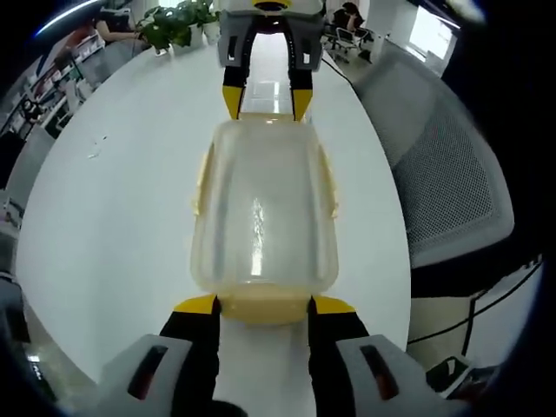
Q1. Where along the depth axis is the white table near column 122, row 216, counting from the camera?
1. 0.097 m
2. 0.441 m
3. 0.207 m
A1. 3

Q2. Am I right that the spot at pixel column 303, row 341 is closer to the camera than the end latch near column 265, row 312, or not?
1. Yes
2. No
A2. 2

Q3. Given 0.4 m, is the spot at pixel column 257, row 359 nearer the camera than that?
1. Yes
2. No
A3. 1

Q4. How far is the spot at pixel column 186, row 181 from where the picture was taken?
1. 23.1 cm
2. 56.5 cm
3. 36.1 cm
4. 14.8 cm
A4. 1

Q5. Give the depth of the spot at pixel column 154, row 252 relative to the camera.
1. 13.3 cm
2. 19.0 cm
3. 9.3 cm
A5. 2

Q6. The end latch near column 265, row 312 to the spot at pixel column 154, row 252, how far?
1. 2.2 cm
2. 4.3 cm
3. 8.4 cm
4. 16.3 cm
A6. 4

